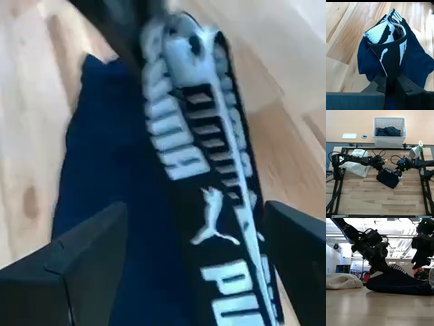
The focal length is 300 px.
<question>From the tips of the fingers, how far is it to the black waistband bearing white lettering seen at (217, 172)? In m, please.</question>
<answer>0.035 m away.</answer>
